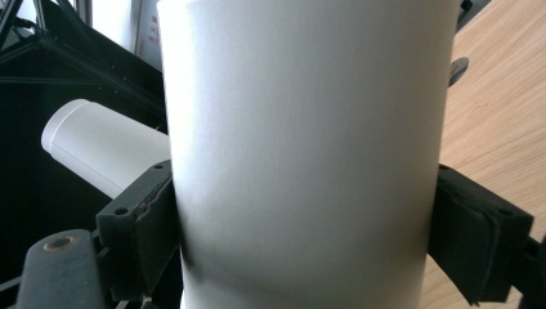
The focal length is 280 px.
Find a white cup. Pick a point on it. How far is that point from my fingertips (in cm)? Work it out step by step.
Where the fingertips would meet: at (294, 170), depth ≈ 11.2 cm
White cup: at (305, 80), depth ≈ 5.3 cm
Forward = object depth - fingertip depth = 5.3 - 11.2 = -5.9 cm
Right of the fingertips ≈ -0.2 cm
Down from the fingertips ≈ -2.1 cm
Straight-line distance = √(forward² + right² + down²) = √((-5.9)² + (-0.2)² + (-2.1)²) = 6.3 cm
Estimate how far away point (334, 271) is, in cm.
6.4
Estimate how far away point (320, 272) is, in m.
0.064
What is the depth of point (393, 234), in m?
0.065
